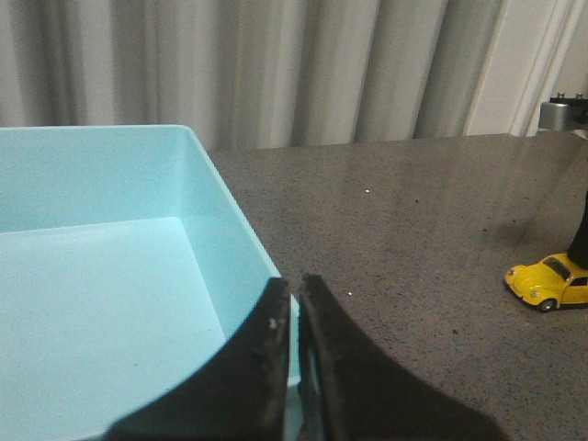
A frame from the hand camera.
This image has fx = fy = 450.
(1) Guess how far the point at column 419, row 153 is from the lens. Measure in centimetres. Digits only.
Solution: 78.3
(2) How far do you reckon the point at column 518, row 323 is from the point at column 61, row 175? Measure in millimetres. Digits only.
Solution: 434
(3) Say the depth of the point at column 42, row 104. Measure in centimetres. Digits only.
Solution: 55.0
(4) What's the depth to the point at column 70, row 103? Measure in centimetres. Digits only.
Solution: 57.7
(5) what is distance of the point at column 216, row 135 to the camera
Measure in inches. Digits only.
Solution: 25.9
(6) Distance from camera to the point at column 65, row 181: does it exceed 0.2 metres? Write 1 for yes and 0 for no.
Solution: 1
